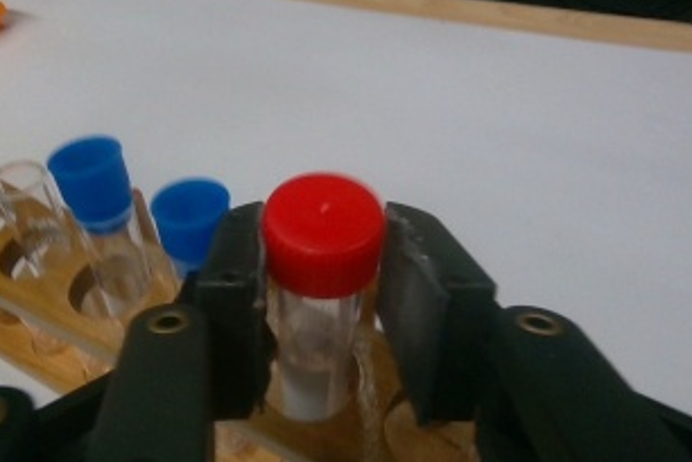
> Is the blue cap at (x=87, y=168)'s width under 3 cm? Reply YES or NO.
YES.
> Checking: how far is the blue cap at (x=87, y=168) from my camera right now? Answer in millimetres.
111
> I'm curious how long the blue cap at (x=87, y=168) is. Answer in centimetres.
2.3
